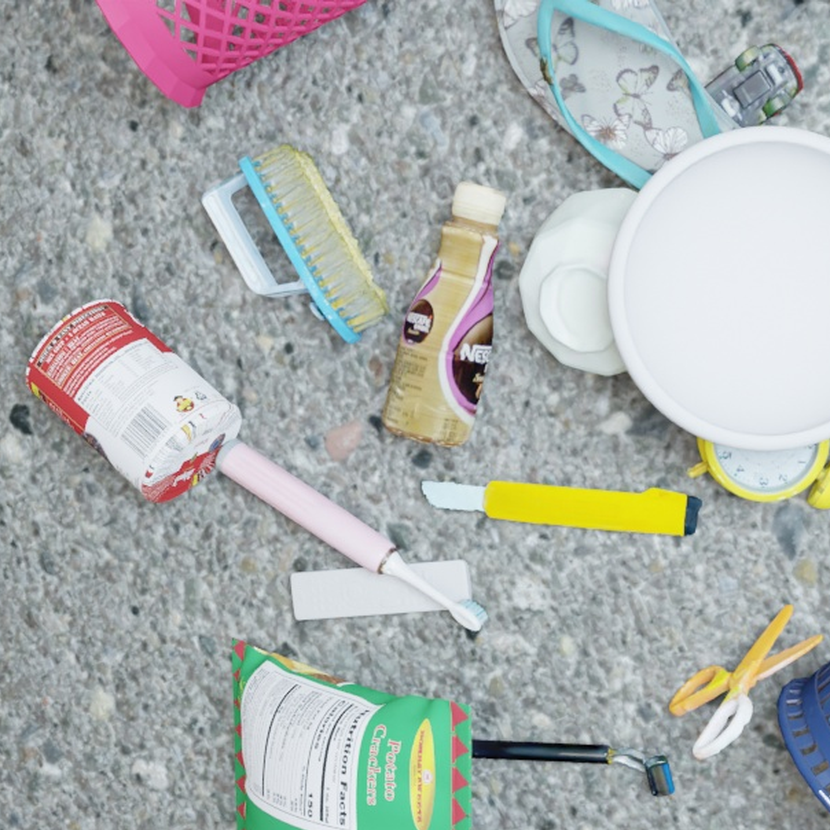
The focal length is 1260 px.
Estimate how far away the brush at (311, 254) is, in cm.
83.9
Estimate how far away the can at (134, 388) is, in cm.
86.3
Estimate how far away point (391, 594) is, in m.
0.870
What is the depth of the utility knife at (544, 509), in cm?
83.6
